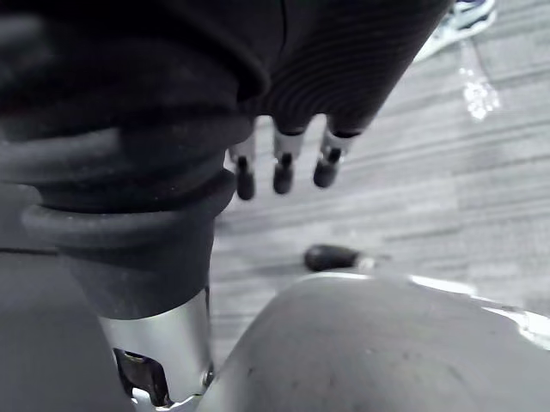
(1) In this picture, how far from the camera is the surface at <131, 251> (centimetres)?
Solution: 6.1 cm.
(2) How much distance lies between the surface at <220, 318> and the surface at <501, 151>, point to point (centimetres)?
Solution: 63.4 cm.
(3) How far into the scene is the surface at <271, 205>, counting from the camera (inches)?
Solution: 22.3 in.
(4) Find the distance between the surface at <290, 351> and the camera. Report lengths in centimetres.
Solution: 12.3 cm.
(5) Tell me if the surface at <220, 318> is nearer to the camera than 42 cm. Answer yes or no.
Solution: No.
